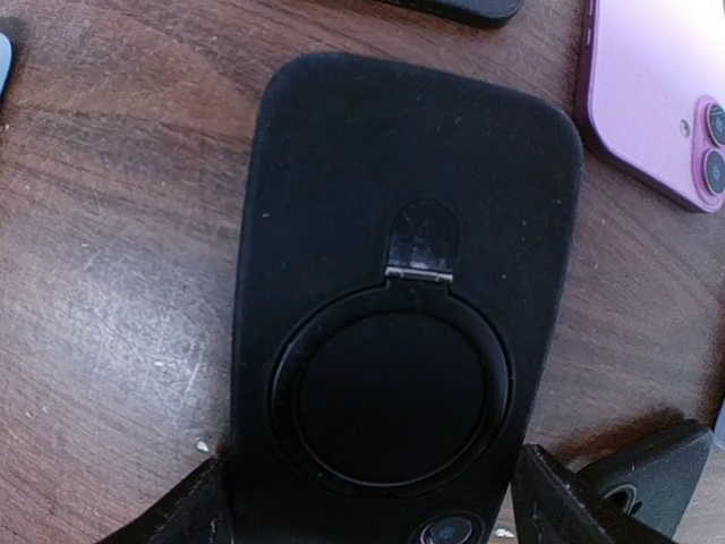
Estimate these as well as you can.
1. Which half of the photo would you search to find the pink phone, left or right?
Right
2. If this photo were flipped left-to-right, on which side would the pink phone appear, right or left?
Left
